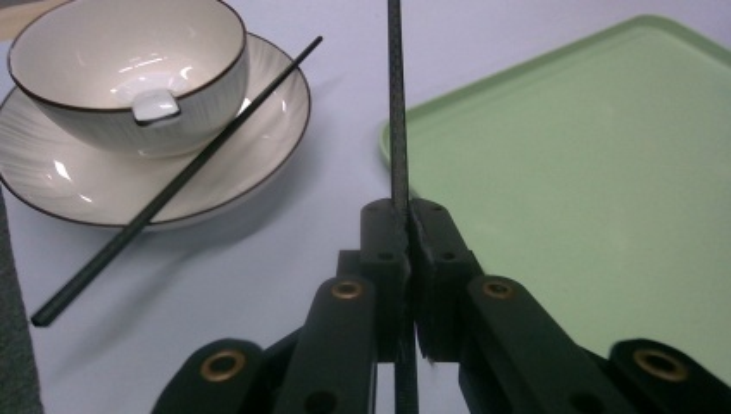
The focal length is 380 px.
(1) For this image, determine the depth of the bowl at (130, 69). Use a full sentence.
Solution: In this image, the depth of the bowl at (130, 69) is roughly 9.4 inches.
(2) For this image, determine the depth of the point at (243, 306). Use a full sentence.
Solution: In this image, the depth of the point at (243, 306) is roughly 7.8 inches.
(3) For this image, determine the depth of the point at (711, 357). Use a full sentence.
Solution: In this image, the depth of the point at (711, 357) is roughly 8.0 inches.
(4) For this image, determine the depth of the point at (264, 306). Use a full sentence.
Solution: In this image, the depth of the point at (264, 306) is roughly 7.8 inches.
(5) For this image, determine the depth of the point at (190, 242). Use a full sentence.
Solution: In this image, the depth of the point at (190, 242) is roughly 8.5 inches.
